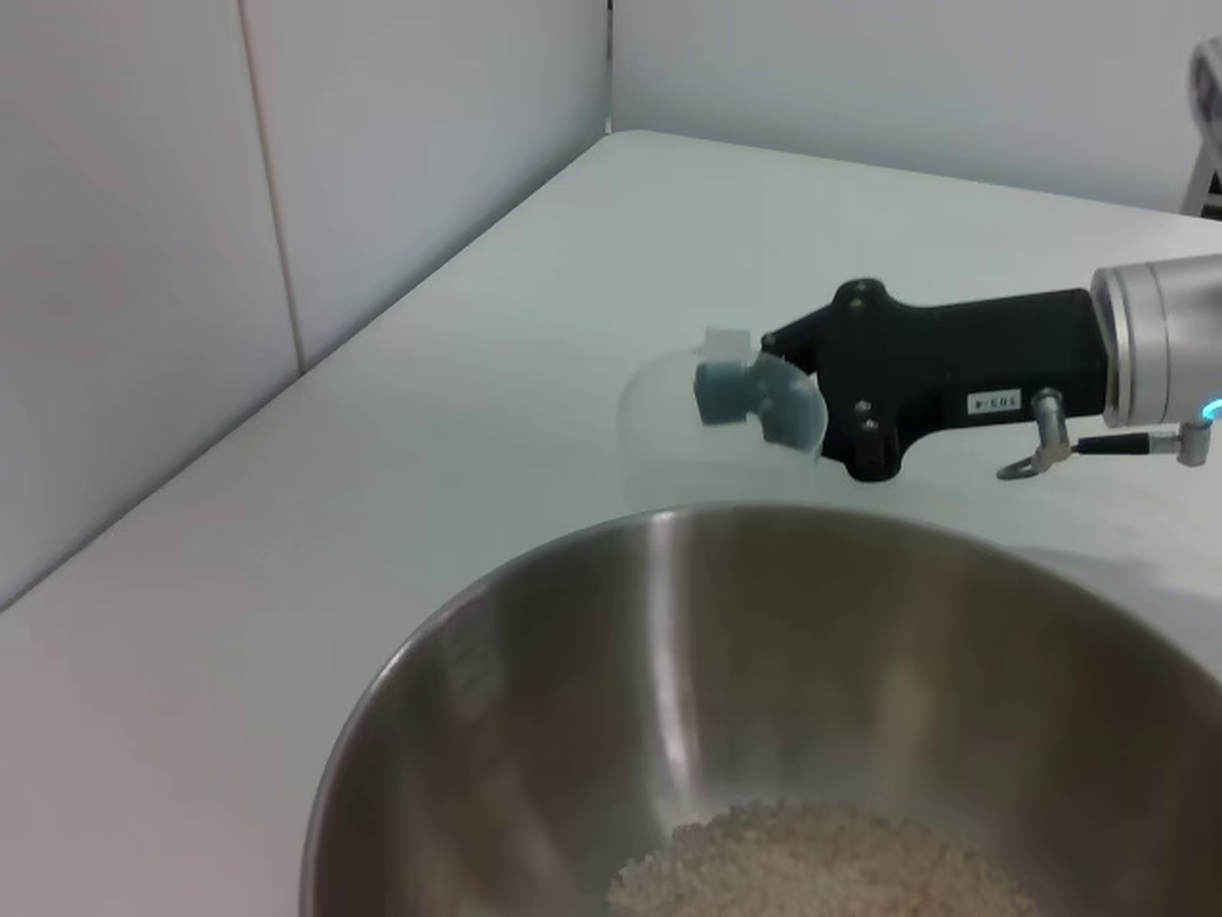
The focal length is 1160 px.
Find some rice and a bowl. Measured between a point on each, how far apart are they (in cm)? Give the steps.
Rice: pixel (760, 860), depth ≈ 34.2 cm
Bowl: pixel (673, 667), depth ≈ 34.5 cm
Gap in the image plane ≈ 6.1 cm
Depth gap = 34.5 - 34.2 = 0.3 cm
Distance = √(gap in the image plane² + depth gap²) = √(6.1² + 0.3²) = 6.1 cm
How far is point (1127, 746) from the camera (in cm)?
30.6
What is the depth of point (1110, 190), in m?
0.73
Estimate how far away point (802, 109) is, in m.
0.79
